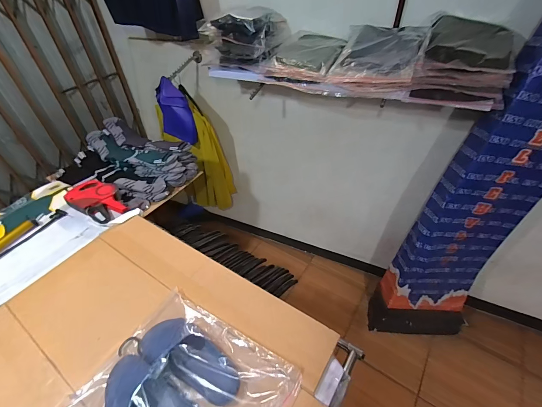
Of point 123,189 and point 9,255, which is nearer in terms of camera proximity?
point 9,255

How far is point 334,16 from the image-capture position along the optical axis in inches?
48.55

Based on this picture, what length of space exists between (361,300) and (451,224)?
2.379 ft

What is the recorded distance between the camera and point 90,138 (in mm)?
1317

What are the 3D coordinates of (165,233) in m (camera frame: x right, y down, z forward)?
(-0.319, 0.092, 0.833)

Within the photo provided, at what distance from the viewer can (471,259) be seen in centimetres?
130.1

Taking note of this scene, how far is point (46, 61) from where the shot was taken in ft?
5.362

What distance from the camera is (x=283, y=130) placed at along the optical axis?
1631 millimetres

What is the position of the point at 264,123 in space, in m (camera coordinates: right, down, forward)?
(-0.037, -0.481, 1.643)

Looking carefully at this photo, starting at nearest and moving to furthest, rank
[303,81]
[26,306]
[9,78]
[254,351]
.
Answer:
[254,351]
[26,306]
[303,81]
[9,78]

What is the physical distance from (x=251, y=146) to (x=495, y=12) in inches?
49.94

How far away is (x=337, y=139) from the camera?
1552 millimetres

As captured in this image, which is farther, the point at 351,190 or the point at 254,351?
the point at 351,190

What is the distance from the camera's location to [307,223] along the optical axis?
6.083 feet

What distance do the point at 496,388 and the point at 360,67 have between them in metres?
1.602

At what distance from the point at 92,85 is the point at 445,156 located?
219.9cm

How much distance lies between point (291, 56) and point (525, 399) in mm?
1868

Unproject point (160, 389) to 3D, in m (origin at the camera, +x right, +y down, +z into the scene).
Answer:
(-0.196, 0.330, 0.491)

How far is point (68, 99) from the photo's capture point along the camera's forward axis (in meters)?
1.776

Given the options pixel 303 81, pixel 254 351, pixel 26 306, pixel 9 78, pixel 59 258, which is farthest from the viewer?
pixel 9 78

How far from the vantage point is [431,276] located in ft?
4.419

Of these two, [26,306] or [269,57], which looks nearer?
[26,306]

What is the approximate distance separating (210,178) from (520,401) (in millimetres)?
1904
